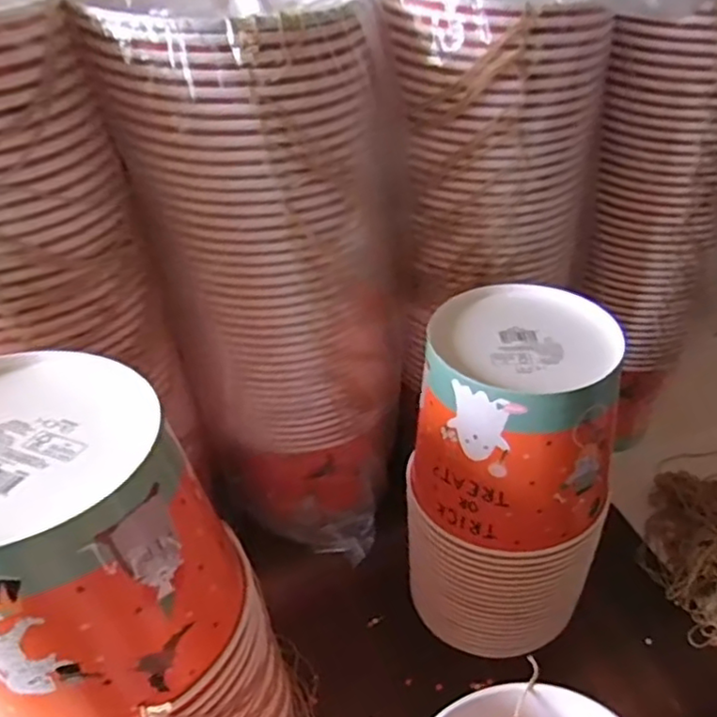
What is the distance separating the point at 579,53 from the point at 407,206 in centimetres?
15.2

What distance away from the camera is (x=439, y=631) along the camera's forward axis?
54.1 centimetres

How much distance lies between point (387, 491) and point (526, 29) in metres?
0.397

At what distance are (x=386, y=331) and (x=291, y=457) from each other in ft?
0.465

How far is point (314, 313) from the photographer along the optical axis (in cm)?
48.9

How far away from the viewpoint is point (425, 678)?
20.10 inches

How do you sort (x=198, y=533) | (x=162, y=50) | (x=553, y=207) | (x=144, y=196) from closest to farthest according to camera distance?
(x=198, y=533) < (x=162, y=50) < (x=144, y=196) < (x=553, y=207)

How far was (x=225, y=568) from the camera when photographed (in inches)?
14.31

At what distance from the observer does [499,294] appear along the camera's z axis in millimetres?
473

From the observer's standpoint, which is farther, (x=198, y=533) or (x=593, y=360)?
(x=593, y=360)

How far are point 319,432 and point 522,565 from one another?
209mm

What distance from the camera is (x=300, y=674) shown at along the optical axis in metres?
0.523

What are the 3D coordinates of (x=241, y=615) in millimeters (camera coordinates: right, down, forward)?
(-70, 155, 381)

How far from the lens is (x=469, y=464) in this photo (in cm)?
42.1

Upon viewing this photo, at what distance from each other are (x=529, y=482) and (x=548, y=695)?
13.7 cm

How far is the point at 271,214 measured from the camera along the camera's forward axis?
1.464 ft

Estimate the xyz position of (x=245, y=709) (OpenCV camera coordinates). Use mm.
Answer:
(-72, 223, 392)

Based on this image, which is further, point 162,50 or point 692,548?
point 692,548

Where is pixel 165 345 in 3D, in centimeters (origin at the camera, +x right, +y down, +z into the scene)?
(-13.3, -0.3, 50.3)

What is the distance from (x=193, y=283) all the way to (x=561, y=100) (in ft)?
0.920

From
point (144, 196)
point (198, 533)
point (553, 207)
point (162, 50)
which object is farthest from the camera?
point (553, 207)

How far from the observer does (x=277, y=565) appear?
0.623 meters

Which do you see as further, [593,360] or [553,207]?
[553,207]
